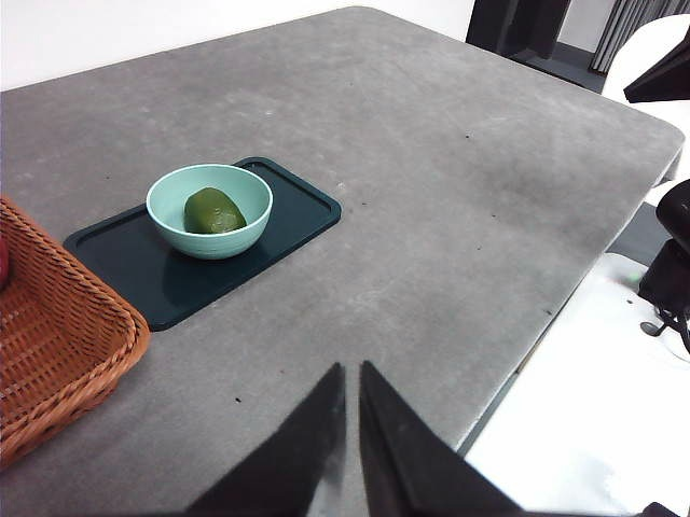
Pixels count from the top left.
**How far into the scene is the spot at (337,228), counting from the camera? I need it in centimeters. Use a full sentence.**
The estimated depth of the spot at (337,228) from the camera is 57.2cm.

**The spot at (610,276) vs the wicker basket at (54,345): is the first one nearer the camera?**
No

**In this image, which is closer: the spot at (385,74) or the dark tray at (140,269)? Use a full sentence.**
Of the two, the spot at (385,74) and the dark tray at (140,269), the one nearest the camera is the dark tray at (140,269).

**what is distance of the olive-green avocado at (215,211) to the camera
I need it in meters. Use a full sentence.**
The distance between the lens and the olive-green avocado at (215,211) is 0.494m.

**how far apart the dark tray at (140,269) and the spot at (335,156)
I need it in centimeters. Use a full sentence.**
From the dark tray at (140,269) to the spot at (335,156) it is 31.3cm.

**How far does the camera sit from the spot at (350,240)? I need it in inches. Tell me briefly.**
The spot at (350,240) sits 21.9in from the camera.

